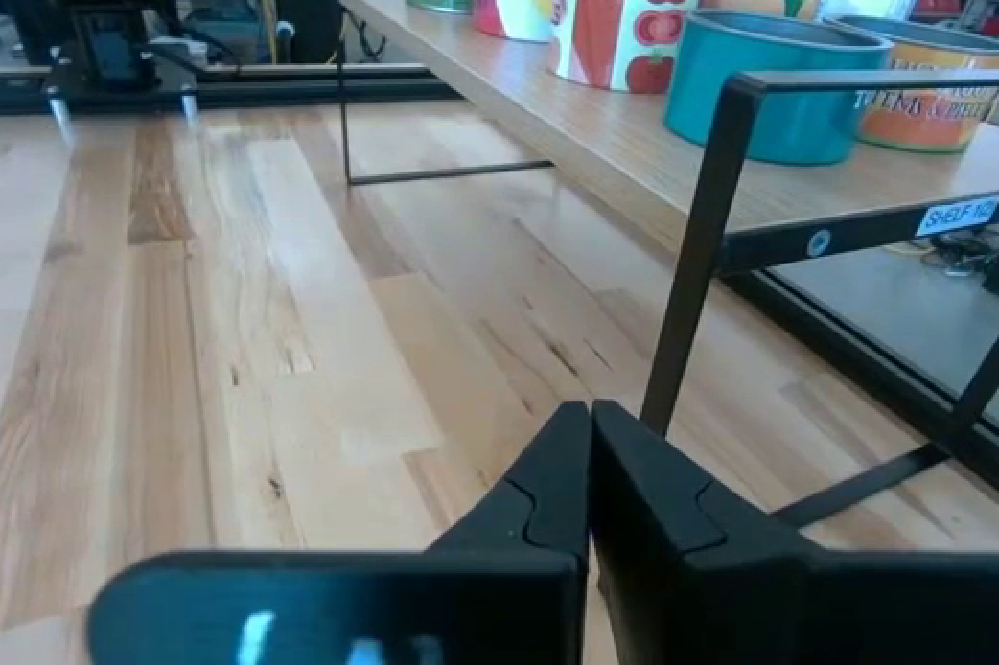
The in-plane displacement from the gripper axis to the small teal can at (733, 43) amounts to 4.7 centimetres right and 6.9 centimetres up.
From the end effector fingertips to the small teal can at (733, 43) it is 12.5 centimetres.
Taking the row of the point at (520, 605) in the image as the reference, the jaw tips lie above it.
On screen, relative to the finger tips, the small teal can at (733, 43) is higher.
